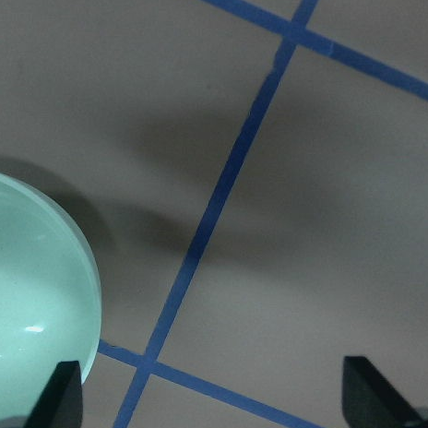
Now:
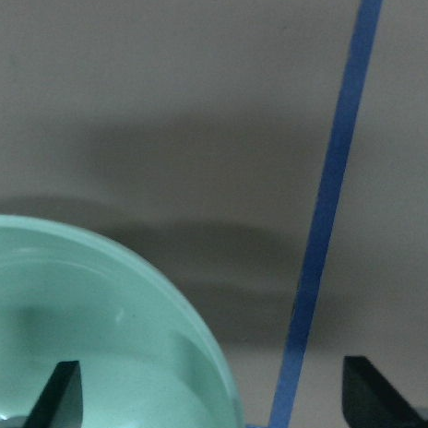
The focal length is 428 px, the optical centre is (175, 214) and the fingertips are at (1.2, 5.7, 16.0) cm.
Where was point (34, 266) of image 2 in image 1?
out of view
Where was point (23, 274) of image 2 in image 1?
out of view
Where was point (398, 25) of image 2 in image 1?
[289, 93]
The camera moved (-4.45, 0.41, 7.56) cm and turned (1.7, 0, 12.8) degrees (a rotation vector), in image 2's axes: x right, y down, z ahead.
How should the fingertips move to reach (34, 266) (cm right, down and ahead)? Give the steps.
Same point in image 1: out of view, so can't triangulate
Depth by eye ≈ 18.1 cm
Right of the camera = (x - centre x) × depth / focal length = (34 - 175) × 18.1 / 428 = -6.0 cm
Down from the camera = (y - centre y) × depth / focal length = (266 - 214) × 18.1 / 428 = 2.2 cm
Offset = (right, down, depth) - fingertips = (-6.0, 2.2, 18.1) - (1.2, 5.7, 16.0) = (-7.2, -3.5, 2.1) cm
Between the fingers? no
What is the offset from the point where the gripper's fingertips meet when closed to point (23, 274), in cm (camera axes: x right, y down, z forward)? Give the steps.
Same point in image 1: out of view, so can't triangulate
Depth by eye ≈ 18.1 cm
Right of the camera = (x - centre x) × depth / focal length = (23 - 175) × 18.1 / 428 = -6.4 cm
Down from the camera = (y - centre y) × depth / focal length = (274 - 214) × 18.1 / 428 = 2.5 cm
Offset = (right, down, depth) - fingertips = (-6.4, 2.5, 18.1) - (1.2, 5.7, 16.0) = (-7.6, -3.2, 2.1) cm
Between the fingers? no
